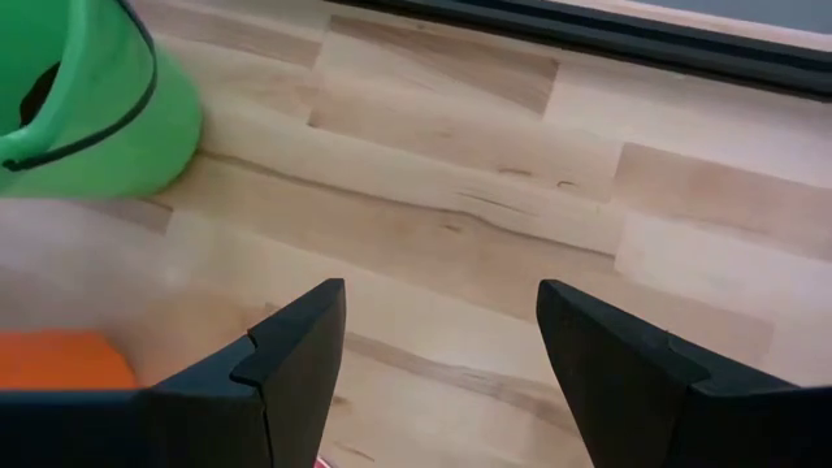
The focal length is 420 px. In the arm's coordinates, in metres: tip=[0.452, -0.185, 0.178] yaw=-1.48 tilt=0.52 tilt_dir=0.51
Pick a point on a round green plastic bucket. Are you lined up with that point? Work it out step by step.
Round green plastic bucket: pixel (102, 118)
Spot straight below the gripper: (491, 289)
Error right in the picture ≈ -0.183 m
Error up in the picture ≈ 0.085 m
Picture right, in the arm's axes = (cos(yaw), sin(yaw)) = (cos(-1.48), sin(-1.48)) = (0.091, -0.996)
Picture up, in the arm's axes = (-sin(yaw), cos(yaw)) = (0.996, 0.091)
Move = error right × picture right + error up × picture up = -0.183 × (0.091, -0.996) + 0.085 × (0.996, 0.091) = (0.068, 0.190) m
New position = tip + move = (0.452, -0.185) + (0.068, 0.190) = (0.520, 0.005) m
Distance to move = √(0.068² + 0.190²) = 0.202 m
Lined up (within 0.02 m)? 0.202 ≥ 0.02, so no
